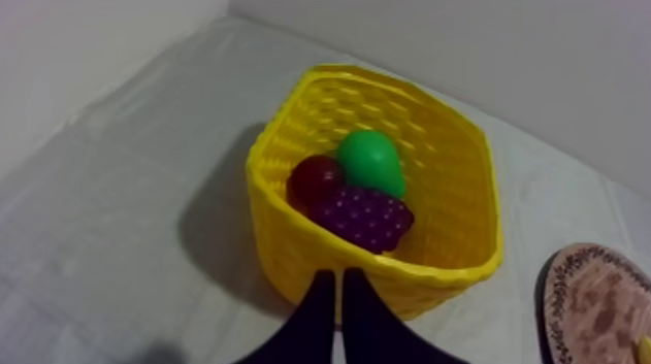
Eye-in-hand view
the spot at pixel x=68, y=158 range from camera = 33.8 cm
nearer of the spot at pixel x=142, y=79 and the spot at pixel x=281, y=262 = the spot at pixel x=281, y=262
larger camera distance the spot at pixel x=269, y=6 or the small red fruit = the spot at pixel x=269, y=6
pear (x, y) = x=371, y=161
